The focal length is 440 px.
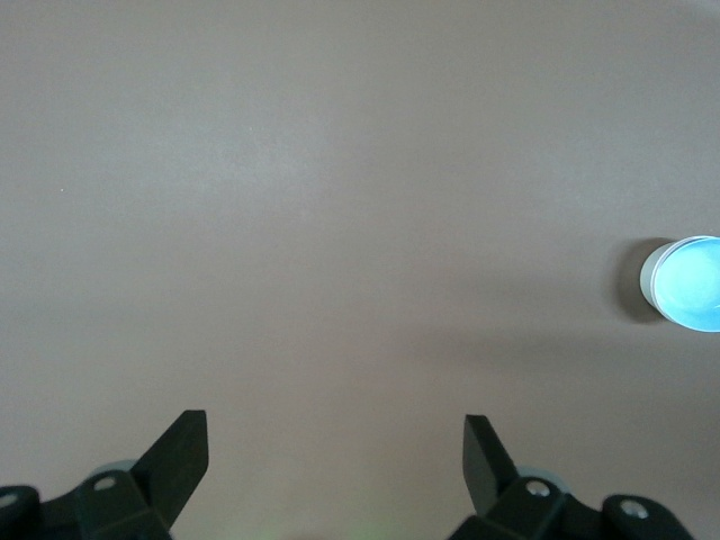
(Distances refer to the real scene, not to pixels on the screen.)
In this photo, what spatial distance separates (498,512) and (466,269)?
0.533 meters

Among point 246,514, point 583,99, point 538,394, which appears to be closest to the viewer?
point 583,99

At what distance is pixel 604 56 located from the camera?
0.569 m

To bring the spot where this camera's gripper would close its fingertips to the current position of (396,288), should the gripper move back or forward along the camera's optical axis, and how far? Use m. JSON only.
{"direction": "forward", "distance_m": 0.457}

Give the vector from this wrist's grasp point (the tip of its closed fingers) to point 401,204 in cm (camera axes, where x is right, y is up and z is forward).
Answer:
(6.2, 16.0, 44.0)

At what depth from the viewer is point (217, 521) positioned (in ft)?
2.242

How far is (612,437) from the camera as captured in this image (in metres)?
0.640

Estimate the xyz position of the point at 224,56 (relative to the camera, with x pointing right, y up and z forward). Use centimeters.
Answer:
(-18.8, 29.4, 58.4)

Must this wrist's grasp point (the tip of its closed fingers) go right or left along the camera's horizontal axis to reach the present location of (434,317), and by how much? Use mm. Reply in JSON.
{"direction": "right", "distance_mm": 112}

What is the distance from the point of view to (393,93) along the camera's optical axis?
58.4 centimetres

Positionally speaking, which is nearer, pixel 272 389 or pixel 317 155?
pixel 317 155

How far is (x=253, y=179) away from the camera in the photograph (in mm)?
606

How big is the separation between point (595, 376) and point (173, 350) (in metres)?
0.620

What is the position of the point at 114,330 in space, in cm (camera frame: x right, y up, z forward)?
(-37.0, -8.2, 64.3)

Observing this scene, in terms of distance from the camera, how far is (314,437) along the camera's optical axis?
65.7 cm

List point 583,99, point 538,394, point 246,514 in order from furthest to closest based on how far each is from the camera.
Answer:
point 246,514
point 538,394
point 583,99

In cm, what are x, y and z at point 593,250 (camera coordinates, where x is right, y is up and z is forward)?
(32.1, 3.4, 60.5)

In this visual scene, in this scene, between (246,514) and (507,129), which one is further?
(246,514)

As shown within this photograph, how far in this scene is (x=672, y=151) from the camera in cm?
58.3

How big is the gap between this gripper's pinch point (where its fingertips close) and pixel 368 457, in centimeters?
53.9

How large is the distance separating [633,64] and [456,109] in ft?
0.783

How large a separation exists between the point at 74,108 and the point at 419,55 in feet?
1.570

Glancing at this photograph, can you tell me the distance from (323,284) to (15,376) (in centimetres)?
49.5

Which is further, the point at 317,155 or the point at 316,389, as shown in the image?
the point at 316,389

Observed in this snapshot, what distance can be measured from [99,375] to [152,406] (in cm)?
9.2

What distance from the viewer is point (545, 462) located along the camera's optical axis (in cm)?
64.8

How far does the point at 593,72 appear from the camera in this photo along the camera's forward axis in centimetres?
57.2
